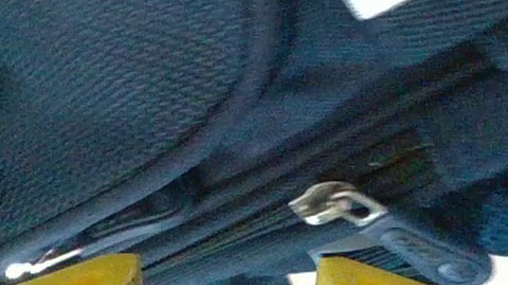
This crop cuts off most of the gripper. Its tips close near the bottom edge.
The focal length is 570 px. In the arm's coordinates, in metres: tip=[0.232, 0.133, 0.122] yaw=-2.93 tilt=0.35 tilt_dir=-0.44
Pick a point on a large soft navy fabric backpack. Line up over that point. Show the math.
Large soft navy fabric backpack: pixel (59, 43)
Going straight down, the gripper lands at: (269, 201)
Gap right in the image ≈ -0.043 m
Gap up in the image ≈ 0.035 m
Image right, in the arm's axes = (cos(yaw), sin(yaw)) = (cos(-2.93), sin(-2.93)) = (-0.978, -0.210)
Image up, in the arm's axes = (-sin(yaw), cos(yaw)) = (0.210, -0.978)
Move = gap right · image right + gap up · image up = -0.043 · (-0.978, -0.210) + 0.035 · (0.210, -0.978) = (0.049, -0.025) m
Target = tip + move = (0.232, 0.133) + (0.049, -0.025) = (0.281, 0.108) m
Length of the move = √(0.049² + (-0.025)²) = 0.055 m
Lined up to begin with (within 0.02 m)? 0.055 ≥ 0.02, so no
